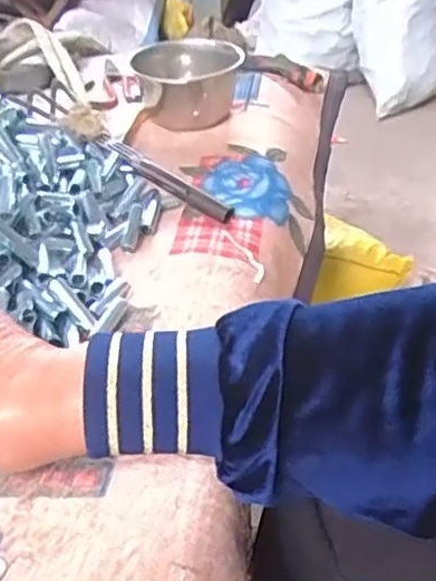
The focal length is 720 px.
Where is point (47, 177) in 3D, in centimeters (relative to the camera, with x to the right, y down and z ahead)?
(-14.1, -9.3, 60.1)

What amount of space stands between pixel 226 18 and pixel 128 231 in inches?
78.11

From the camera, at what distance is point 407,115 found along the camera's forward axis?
84.11 inches

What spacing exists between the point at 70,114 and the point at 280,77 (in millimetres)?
302

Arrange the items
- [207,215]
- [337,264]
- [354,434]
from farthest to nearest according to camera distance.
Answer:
[337,264], [207,215], [354,434]

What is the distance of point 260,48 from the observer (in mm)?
2405

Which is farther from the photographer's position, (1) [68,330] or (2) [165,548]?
(1) [68,330]

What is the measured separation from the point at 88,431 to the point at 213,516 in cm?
8.9

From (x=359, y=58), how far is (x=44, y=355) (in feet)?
6.68

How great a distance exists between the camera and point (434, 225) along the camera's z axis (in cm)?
166.9

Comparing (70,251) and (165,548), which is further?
(70,251)

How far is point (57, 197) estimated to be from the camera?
0.57 m

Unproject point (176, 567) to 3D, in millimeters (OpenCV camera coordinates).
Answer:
(-20, 132, 344)

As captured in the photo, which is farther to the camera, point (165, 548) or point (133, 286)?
point (133, 286)

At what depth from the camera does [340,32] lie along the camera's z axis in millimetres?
2140

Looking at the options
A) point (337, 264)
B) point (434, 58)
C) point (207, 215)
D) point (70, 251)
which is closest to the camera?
point (70, 251)

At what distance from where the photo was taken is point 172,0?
7.922 feet

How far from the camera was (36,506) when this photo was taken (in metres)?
0.38

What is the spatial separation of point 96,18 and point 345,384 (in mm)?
2212

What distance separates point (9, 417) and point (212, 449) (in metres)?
0.10

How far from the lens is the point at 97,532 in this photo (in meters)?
0.36

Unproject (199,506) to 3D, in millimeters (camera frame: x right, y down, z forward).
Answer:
(-10, 112, 375)

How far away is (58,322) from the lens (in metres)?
0.50
